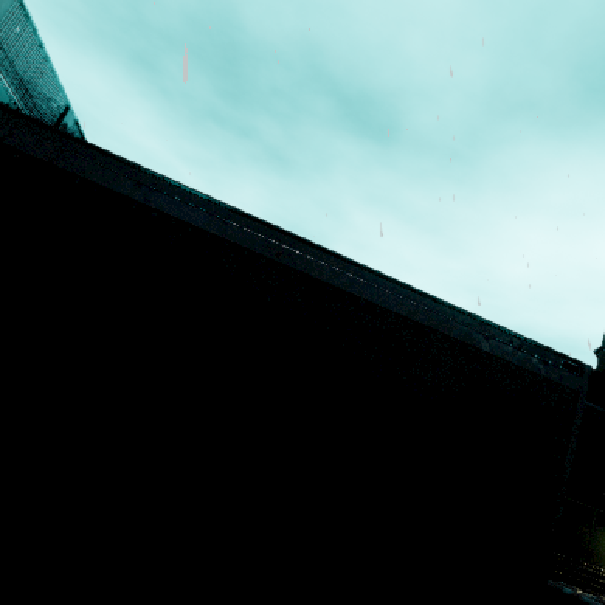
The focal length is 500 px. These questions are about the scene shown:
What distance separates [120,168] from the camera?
3.33m

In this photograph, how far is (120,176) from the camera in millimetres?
3268

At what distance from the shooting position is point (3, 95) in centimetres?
2276

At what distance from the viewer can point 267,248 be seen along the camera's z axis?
3309 mm

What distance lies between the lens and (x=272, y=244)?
3322 mm

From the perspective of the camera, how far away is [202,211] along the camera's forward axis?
3299 mm

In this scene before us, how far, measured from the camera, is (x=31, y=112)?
2486 cm
